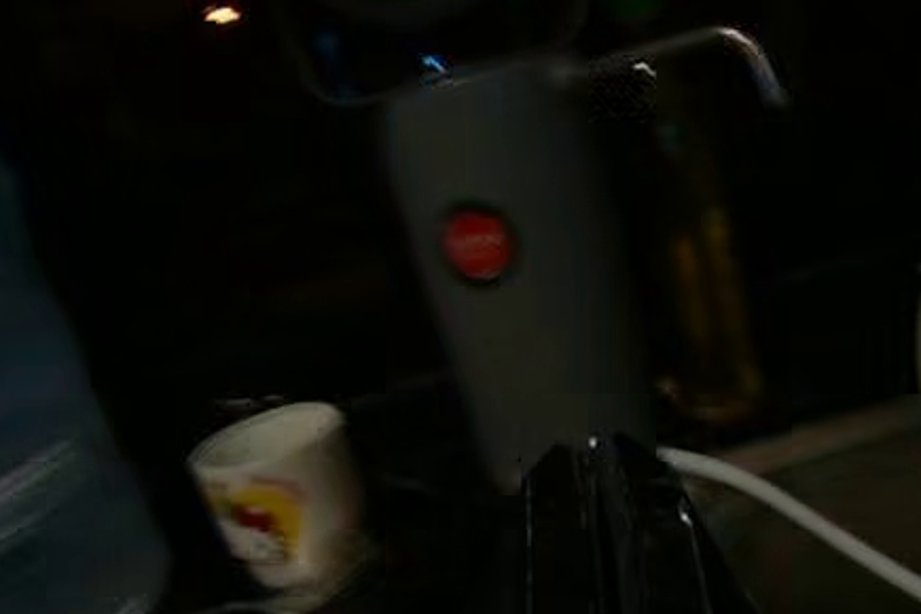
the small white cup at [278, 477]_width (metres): 0.078
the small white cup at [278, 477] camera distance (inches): 18.2
